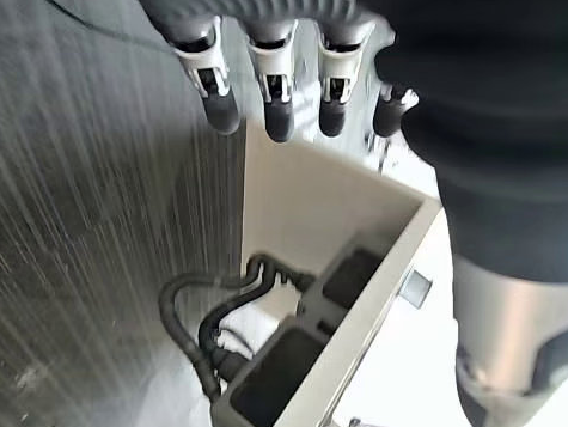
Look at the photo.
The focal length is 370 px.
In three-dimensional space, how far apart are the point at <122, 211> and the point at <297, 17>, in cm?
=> 106.6 centimeters
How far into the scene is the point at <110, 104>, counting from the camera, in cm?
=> 87.9 centimeters
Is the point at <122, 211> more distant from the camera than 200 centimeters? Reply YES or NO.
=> NO
